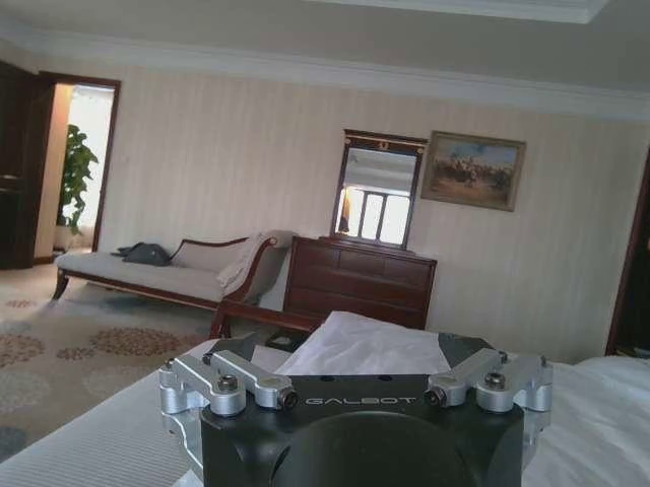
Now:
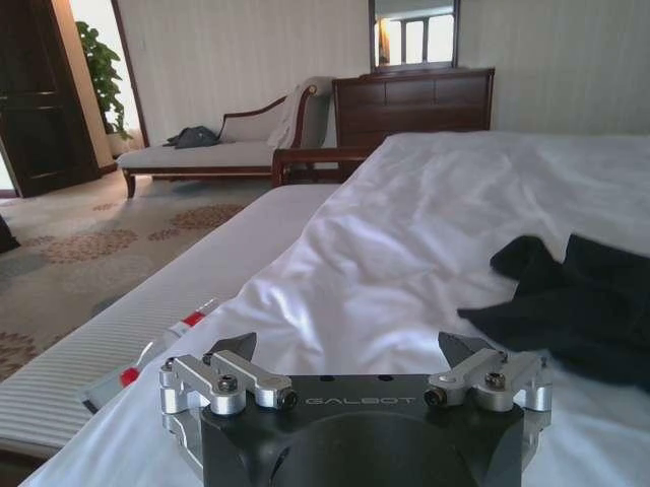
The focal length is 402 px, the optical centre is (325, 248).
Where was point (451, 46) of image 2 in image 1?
[403, 228]
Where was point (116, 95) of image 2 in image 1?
[81, 192]
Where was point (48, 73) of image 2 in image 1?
[20, 160]
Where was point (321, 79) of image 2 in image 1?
[283, 233]
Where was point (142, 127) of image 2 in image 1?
[97, 229]
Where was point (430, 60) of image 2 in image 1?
[382, 239]
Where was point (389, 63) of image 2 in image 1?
[347, 232]
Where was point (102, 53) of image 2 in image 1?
[83, 153]
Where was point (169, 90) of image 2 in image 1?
[136, 204]
